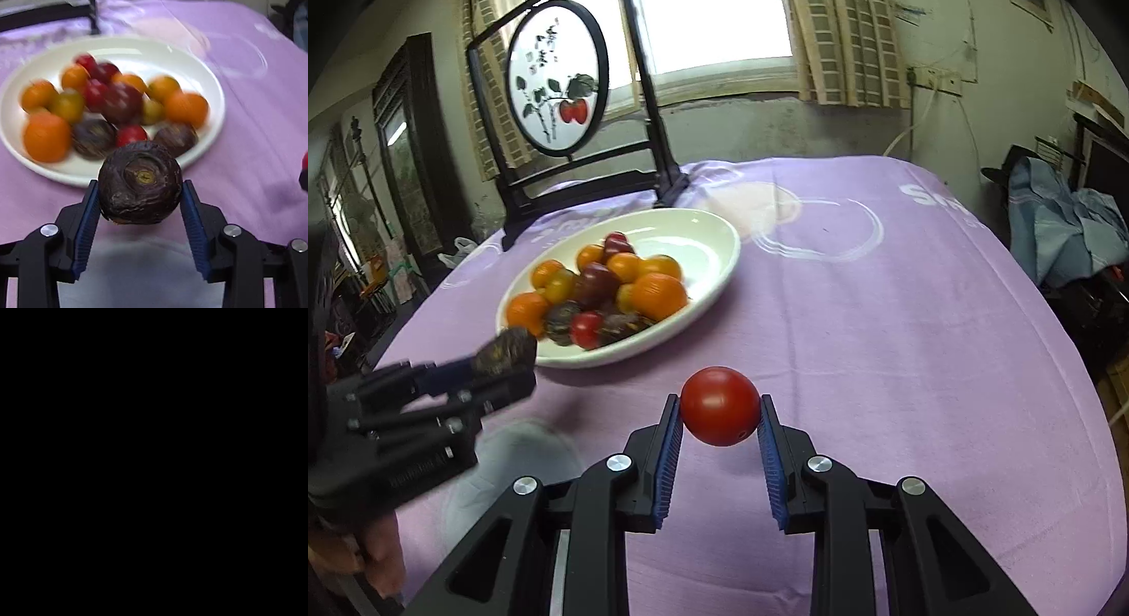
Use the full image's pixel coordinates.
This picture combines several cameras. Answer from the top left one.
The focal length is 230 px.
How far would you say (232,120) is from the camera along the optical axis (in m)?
0.27

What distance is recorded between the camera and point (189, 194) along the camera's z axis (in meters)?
0.11

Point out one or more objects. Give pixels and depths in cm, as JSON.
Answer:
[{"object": "dark fruit", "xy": [141, 188], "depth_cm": 10.9}]

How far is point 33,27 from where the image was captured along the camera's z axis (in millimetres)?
386

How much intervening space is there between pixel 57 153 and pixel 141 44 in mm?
216

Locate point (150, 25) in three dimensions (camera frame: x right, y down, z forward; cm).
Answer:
(-0.3, -24.0, 39.0)

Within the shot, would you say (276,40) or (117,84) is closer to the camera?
(117,84)

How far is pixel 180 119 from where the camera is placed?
21.4 centimetres

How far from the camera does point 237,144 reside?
9.61 inches

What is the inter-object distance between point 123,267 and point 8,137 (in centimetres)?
15.2

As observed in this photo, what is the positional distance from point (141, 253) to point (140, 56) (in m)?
0.26

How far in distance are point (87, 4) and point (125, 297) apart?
45.1cm

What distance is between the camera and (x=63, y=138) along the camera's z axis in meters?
0.19

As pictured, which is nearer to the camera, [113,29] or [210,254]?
[210,254]

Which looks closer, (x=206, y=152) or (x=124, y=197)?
(x=124, y=197)

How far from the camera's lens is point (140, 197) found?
0.11m

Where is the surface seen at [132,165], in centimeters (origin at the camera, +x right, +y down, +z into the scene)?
(-1.0, 0.6, 11.5)

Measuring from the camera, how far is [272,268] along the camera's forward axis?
7.0 cm
